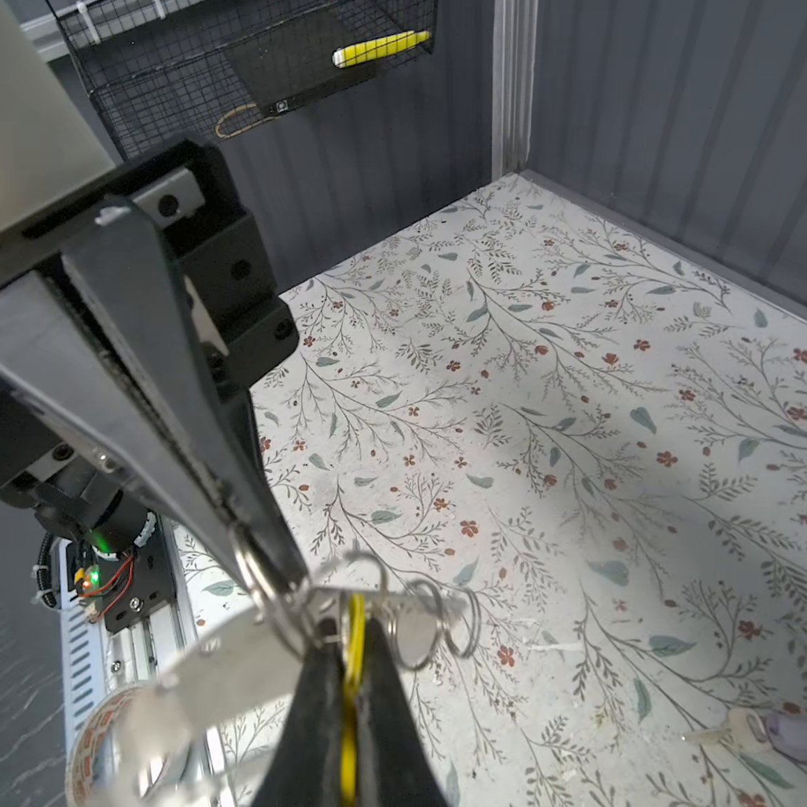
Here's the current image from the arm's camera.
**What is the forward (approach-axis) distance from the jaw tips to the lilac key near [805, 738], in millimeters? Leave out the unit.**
121

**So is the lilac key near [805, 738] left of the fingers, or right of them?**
right

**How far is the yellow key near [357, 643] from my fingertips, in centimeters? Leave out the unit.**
1.7

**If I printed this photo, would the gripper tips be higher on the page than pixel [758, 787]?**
yes

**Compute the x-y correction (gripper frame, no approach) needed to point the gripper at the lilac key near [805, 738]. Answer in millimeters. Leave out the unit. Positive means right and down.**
[300, 251]

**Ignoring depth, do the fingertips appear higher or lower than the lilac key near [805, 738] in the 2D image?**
higher

